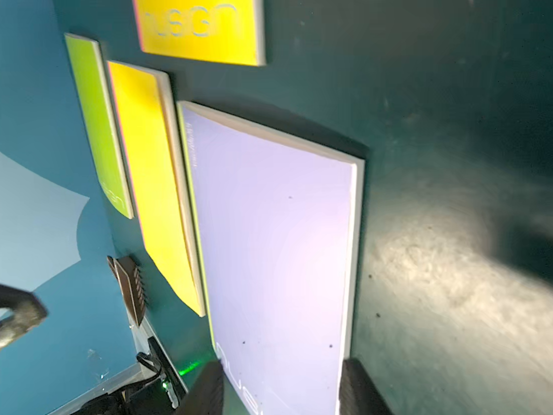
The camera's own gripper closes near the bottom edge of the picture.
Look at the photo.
would 150 mm of forward travel leave the gripper short of the closed purple notebook @ (275,248)
Answer:
No
